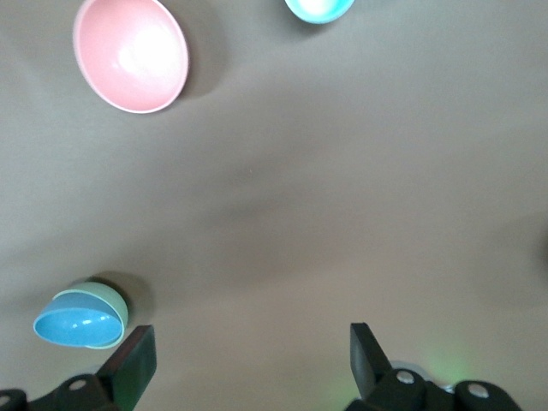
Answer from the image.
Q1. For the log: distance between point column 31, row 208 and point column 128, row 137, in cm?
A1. Roughly 23.6 centimeters in a straight line.

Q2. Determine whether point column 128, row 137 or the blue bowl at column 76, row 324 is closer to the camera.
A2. Should be point column 128, row 137.

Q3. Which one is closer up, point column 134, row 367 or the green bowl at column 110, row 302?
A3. Point column 134, row 367, it seems.

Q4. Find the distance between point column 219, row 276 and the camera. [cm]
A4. Estimated at 57.6 centimeters.

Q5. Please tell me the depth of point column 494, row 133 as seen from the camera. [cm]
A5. About 42.9 centimeters from the camera.

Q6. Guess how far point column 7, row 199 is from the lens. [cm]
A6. Around 55.3 centimeters.

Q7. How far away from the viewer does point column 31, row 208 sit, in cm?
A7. 55.6 centimeters, roughly.

